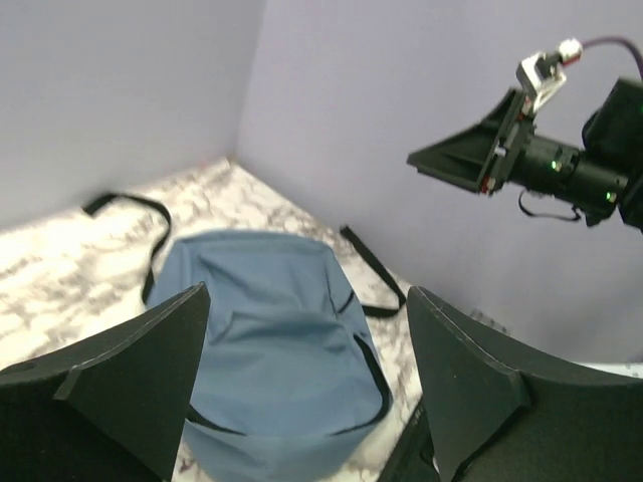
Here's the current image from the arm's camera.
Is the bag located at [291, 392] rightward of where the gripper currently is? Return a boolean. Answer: False
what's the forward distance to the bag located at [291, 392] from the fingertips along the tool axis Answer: 112 mm
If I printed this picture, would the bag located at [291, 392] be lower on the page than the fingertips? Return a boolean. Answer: True
